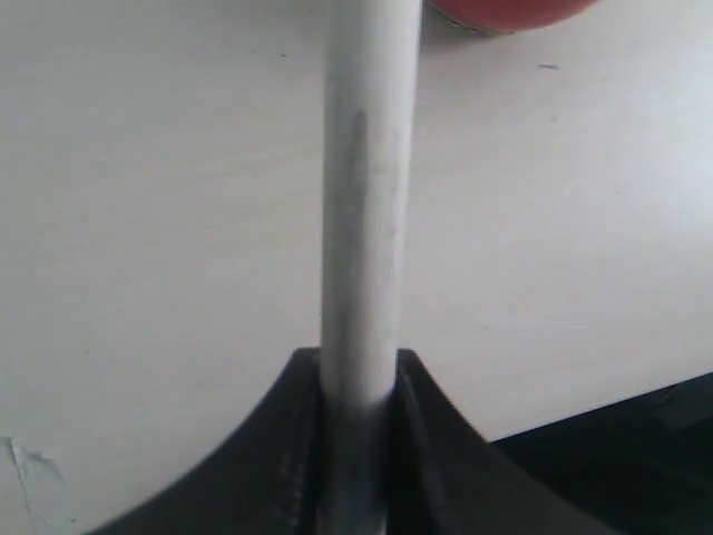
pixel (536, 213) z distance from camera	34 cm.
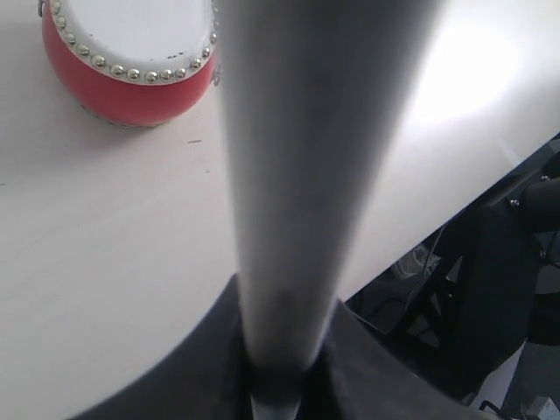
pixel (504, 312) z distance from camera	52 cm.
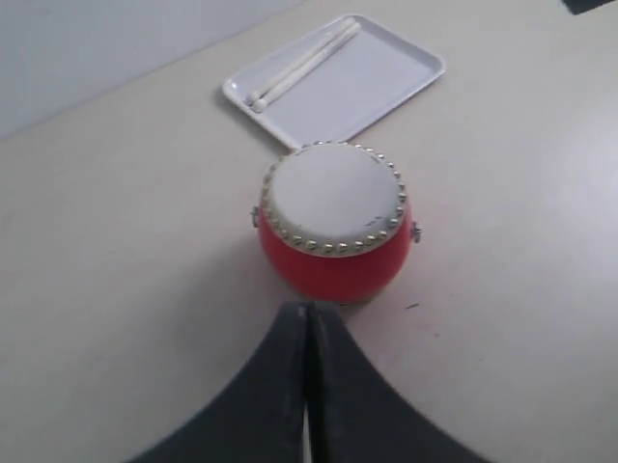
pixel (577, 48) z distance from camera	65 cm.
